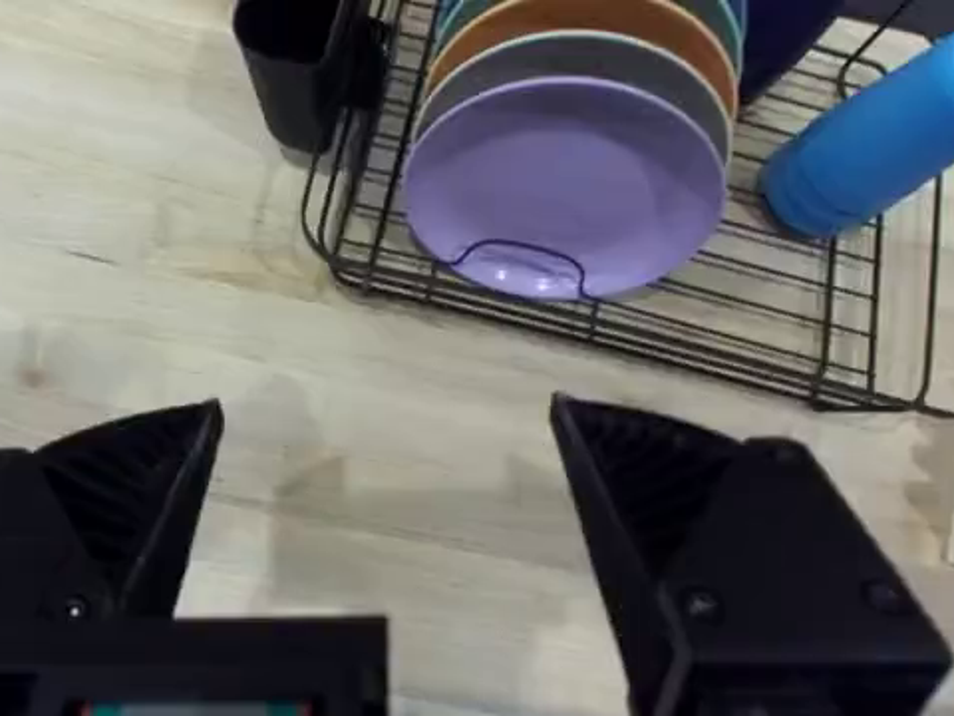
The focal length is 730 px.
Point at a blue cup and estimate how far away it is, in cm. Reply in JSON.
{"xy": [883, 130], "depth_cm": 41.3}
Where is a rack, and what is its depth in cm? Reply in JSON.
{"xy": [388, 269], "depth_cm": 47.5}
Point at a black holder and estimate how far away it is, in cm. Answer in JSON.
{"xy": [299, 72], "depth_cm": 37.5}
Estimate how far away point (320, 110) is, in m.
0.415
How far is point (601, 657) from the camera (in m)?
0.439
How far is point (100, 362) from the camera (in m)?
0.456
